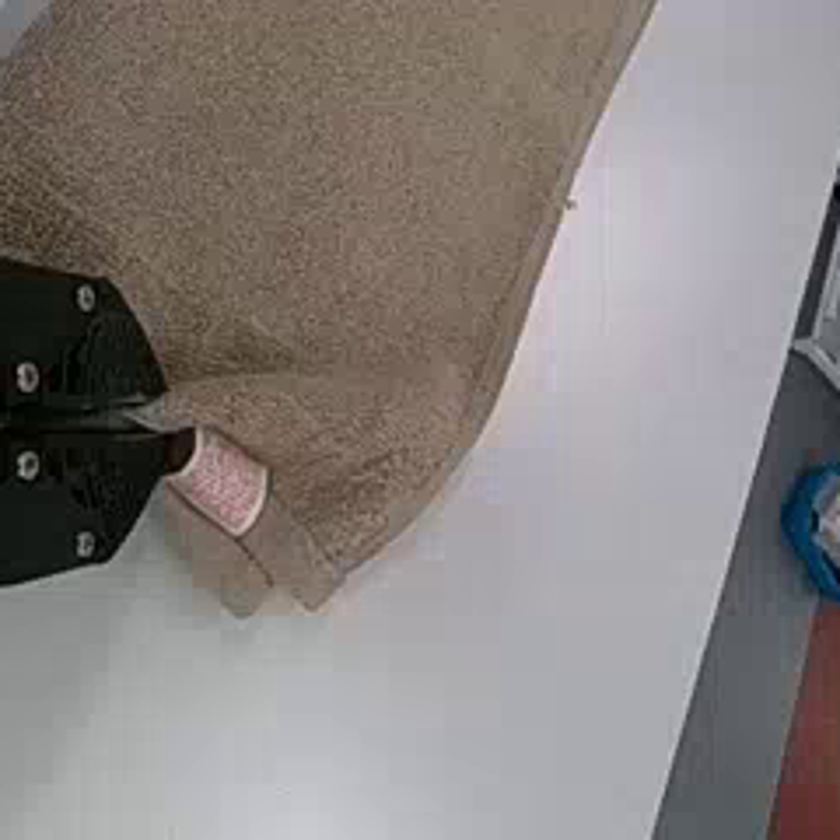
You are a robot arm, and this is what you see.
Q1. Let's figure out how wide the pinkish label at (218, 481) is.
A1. Close to 0.9 in.

